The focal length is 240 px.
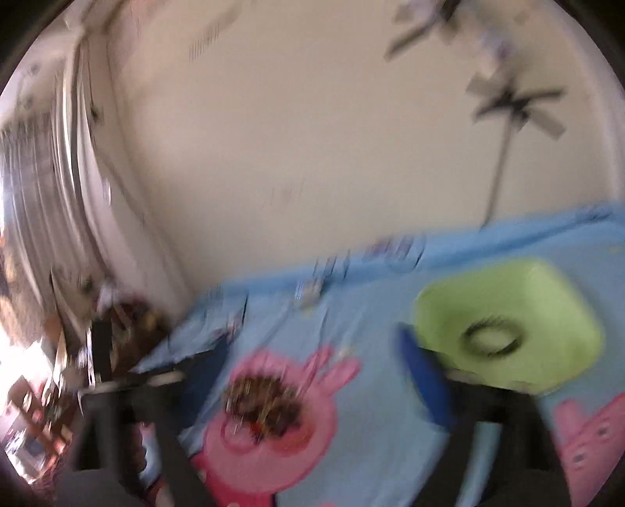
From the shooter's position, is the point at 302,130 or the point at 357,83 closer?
the point at 357,83

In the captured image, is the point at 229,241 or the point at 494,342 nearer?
the point at 494,342

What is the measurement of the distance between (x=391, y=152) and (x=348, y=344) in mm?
327

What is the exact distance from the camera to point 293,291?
521 mm

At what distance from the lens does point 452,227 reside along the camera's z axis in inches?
15.18

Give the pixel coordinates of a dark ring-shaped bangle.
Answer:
(492, 339)

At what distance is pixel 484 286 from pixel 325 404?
0.223 meters

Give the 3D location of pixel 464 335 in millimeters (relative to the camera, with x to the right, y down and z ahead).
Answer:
(163, 75, 217)

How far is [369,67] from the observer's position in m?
0.307

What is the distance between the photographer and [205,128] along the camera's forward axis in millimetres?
491

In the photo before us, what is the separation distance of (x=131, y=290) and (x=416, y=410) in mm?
988

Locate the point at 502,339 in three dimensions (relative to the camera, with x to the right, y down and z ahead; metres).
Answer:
(0.191, 0.074, 0.181)

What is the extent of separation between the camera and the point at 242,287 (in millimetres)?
660

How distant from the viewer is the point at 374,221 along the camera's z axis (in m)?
0.453

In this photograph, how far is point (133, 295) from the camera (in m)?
0.712

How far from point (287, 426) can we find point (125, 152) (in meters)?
0.997

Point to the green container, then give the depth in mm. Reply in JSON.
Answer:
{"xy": [508, 296], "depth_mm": 215}

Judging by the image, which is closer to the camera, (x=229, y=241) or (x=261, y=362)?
(x=261, y=362)

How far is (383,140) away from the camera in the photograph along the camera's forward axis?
0.370 meters
